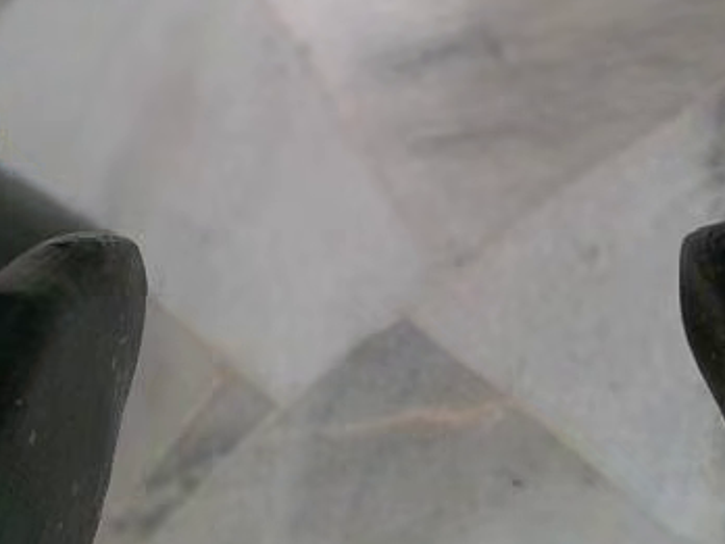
Q: camera to point <411, 540> distance pls
(in cm) Just the number.
A: 66.8
Q: I'd like the distance from the camera to point <407, 442>. (in cm) Just the number.
A: 68.1
Q: please estimate depth for point <646, 101>
(in cm) Just the number.
A: 68.6
Q: how far between point <676, 23> and point <646, 101>
(in cm) Just the number.
A: 7.5
Q: What's the camera depth reading for point <676, 23>, in cm? Just the number.
A: 69.5
